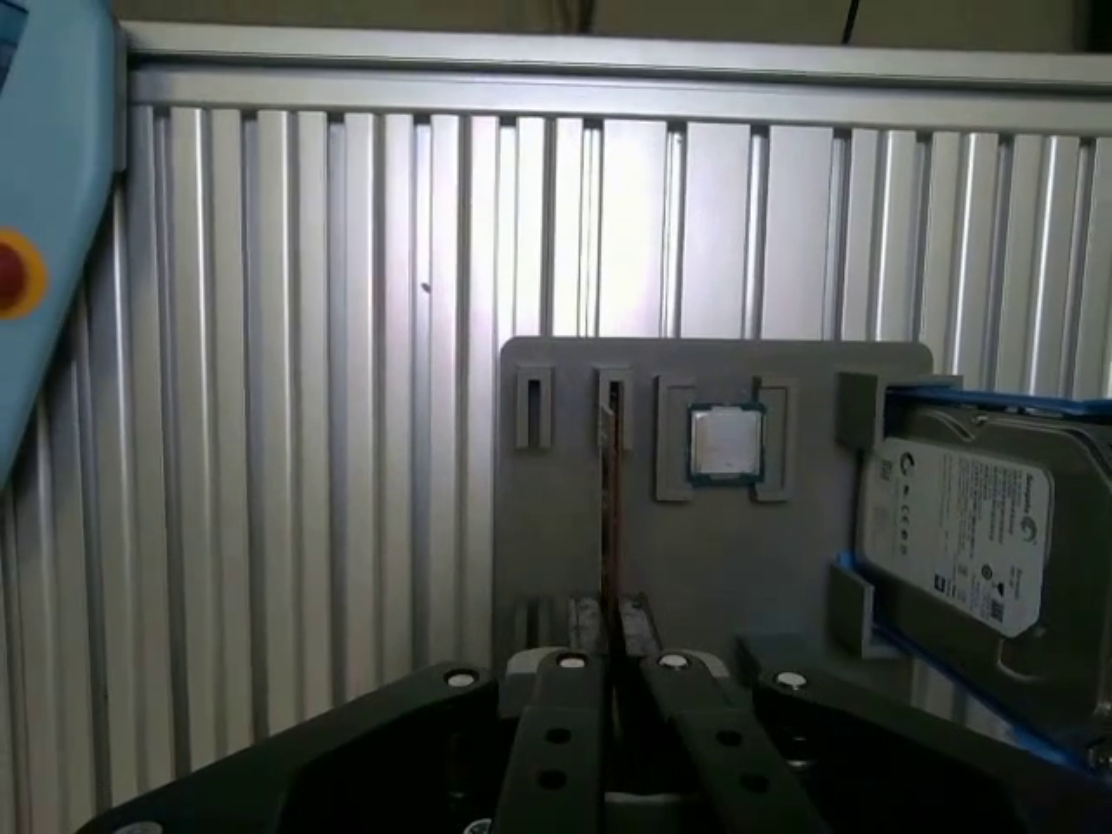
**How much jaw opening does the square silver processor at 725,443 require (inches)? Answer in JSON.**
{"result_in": 1.3}

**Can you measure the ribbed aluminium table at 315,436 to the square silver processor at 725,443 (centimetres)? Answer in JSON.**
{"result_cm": 19.4}

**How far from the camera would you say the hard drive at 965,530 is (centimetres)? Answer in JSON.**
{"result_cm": 24.8}

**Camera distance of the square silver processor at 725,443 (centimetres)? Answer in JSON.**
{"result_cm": 31.5}

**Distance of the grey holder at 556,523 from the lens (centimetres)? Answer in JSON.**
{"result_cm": 32.8}

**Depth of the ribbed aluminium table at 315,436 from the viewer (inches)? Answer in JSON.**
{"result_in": 13.0}

